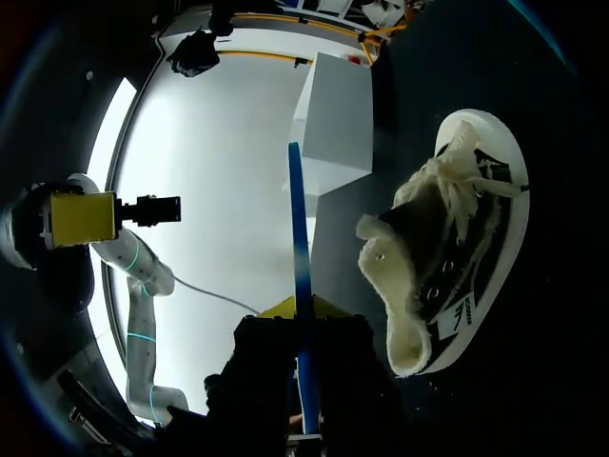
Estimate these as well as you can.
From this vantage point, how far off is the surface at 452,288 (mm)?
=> I'd estimate 100 mm.
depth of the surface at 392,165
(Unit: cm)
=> Estimated at 30.1 cm.
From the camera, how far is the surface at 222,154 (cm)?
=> About 145.7 cm from the camera.
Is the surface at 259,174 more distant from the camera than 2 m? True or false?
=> false
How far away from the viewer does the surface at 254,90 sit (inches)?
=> Somewhere near 58.0 in.
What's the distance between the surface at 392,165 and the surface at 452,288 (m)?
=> Just about 0.250 m.
